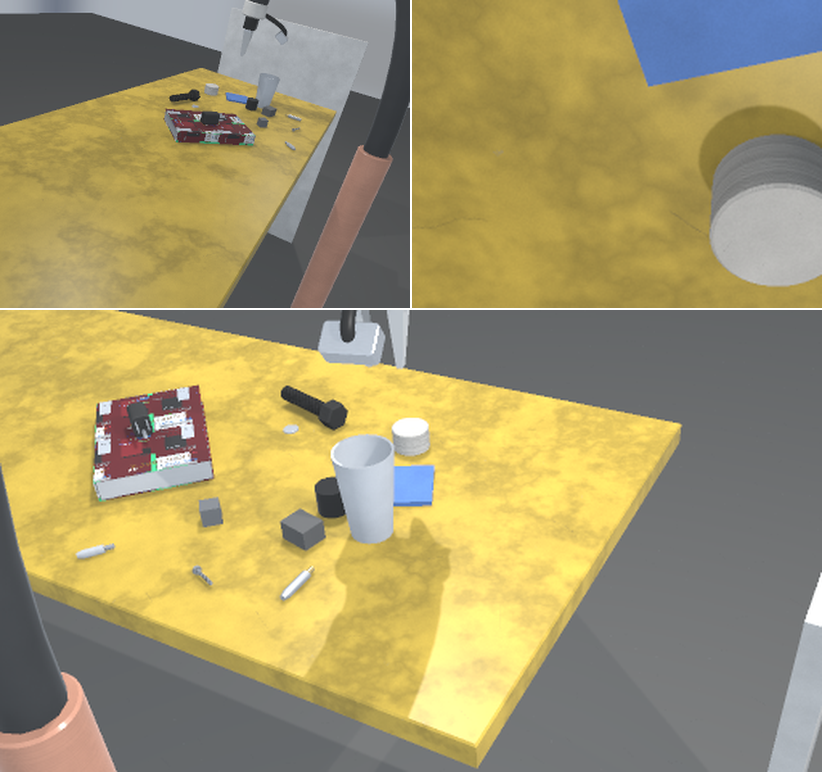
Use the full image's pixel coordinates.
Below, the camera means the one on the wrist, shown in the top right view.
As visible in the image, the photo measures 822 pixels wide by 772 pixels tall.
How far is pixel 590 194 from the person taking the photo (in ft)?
0.90

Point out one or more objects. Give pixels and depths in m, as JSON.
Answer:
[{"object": "cylinder", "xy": [776, 211], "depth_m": 0.231}]

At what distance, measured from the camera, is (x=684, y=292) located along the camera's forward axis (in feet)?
0.98

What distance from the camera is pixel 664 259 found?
11.35 inches

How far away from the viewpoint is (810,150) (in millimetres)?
242

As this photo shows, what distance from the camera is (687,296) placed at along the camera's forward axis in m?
0.30

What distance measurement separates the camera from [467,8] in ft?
0.78

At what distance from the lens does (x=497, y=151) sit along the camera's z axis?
0.27 metres

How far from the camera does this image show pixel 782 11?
21.6 cm
